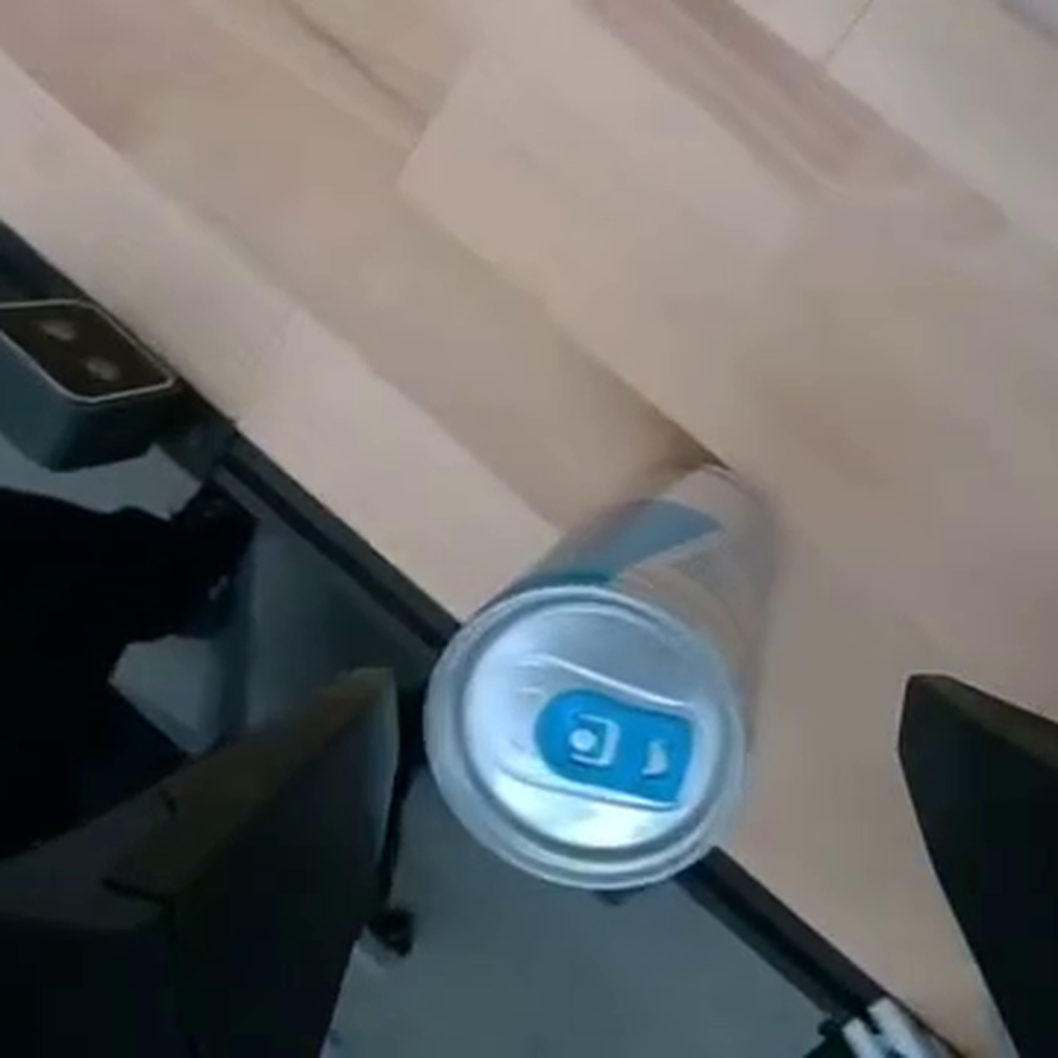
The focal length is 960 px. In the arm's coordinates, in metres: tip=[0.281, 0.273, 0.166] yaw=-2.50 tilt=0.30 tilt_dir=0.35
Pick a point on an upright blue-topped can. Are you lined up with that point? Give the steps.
Upright blue-topped can: at (583, 736)
Spot straight below the gripper: (779, 442)
Offset right in the image ≈ -0.020 m
Offset up in the image ≈ -0.029 m
Image right, in the arm's axes = (cos(yaw), sin(yaw)) = (cos(-2.50), sin(-2.50)) = (-0.801, -0.598)
Image up, in the arm's axes = (-sin(yaw), cos(yaw)) = (0.598, -0.801)
Move = offset right * image right + offset up * image up = -0.020 * (-0.801, -0.598) + (-0.029) * (0.598, -0.801) = (-0.001, 0.035) m
Goal = tip + move = (0.281, 0.273) + (-0.001, 0.035) = (0.280, 0.308) m
Length of the move = sqrt((-0.001)^2 + 0.035^2) = 0.035 m
Lined up (within 0.02 m)? 0.035 >= 0.02, so no
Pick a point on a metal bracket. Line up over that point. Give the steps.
Metal bracket: at (60, 354)
Spot straight below the gripper: (779, 442)
Offset right in the image ≈ -0.198 m
Offset up in the image ≈ 0.022 m
Image right, in the arm's axes = (cos(yaw), sin(yaw)) = (cos(-2.50), sin(-2.50)) = (-0.801, -0.598)
Image up, in the arm's axes = (-sin(yaw), cos(yaw)) = (0.598, -0.801)
Move = offset right * image right + offset up * image up = -0.198 * (-0.801, -0.598) + 0.022 * (0.598, -0.801) = (0.172, 0.101) m
Goal = tip + move = (0.281, 0.273) + (0.172, 0.101) = (0.453, 0.374) m
Length of the move = sqrt(0.172^2 + 0.101^2) = 0.199 m
Lined up before the move (within 0.02 m)? 0.199 >= 0.02, so no
